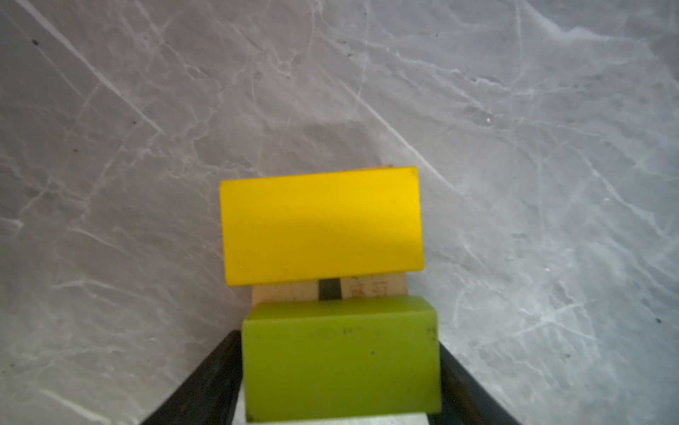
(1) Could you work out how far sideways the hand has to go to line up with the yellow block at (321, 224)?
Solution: Left by 0.002 metres
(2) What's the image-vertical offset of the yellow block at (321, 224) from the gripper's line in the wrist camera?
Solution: Up by 0.051 metres
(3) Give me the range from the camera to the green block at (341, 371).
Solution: 0.071 metres
